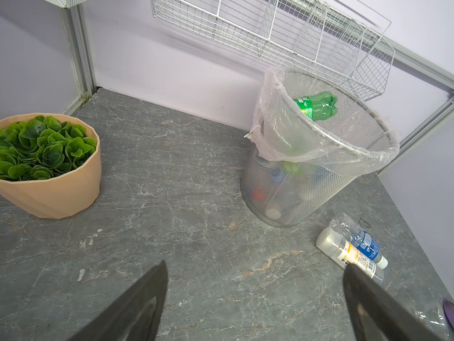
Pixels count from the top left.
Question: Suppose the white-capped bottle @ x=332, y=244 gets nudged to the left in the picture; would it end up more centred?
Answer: Yes.

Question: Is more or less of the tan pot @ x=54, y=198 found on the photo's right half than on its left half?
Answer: Less.

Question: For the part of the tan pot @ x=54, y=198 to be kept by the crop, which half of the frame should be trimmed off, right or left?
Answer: Right.

